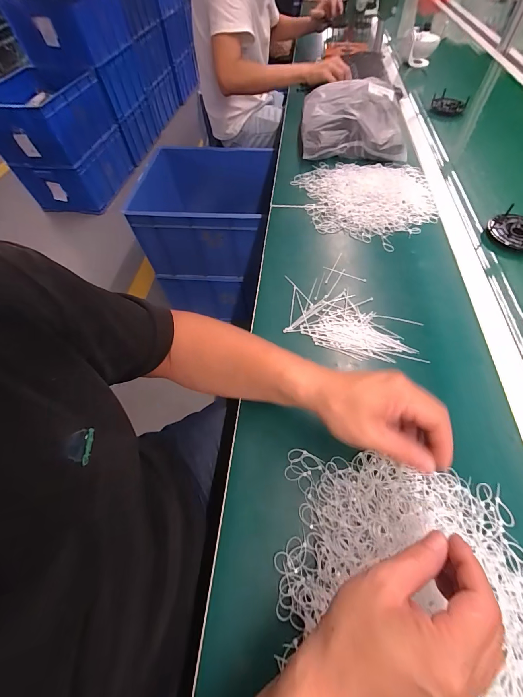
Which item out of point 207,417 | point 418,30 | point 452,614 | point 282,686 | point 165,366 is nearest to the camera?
point 452,614

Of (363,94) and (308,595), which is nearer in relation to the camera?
(308,595)

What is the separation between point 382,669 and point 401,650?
0.051 ft

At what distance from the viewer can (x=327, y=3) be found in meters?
0.943

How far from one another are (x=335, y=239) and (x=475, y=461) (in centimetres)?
40.6

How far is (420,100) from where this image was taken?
3.449ft

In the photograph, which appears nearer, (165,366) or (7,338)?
(7,338)

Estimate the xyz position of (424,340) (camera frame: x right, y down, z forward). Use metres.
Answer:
(0.242, -0.018, 0.421)

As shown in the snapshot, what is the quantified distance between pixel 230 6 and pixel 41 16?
123.3 cm

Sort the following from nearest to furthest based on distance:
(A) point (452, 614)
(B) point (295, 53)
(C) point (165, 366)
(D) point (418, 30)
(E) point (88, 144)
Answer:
(A) point (452, 614) → (C) point (165, 366) → (D) point (418, 30) → (B) point (295, 53) → (E) point (88, 144)

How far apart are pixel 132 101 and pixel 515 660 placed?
262.9 centimetres

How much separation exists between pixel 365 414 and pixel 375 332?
0.682ft

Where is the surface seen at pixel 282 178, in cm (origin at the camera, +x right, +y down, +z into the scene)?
(5.2, -40.3, 64.8)

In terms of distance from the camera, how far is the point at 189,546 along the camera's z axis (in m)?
0.443

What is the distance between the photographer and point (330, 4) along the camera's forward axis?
3.115 ft

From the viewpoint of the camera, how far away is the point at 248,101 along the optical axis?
1037 mm

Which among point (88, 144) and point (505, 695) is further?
point (88, 144)

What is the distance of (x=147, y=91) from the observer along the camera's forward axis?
6.337ft

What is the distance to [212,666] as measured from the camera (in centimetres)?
28.2

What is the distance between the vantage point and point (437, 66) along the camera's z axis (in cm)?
106.1

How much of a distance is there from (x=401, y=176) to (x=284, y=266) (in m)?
0.373

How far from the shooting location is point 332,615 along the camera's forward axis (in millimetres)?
225

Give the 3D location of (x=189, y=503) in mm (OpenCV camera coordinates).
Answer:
(-104, 226, 484)
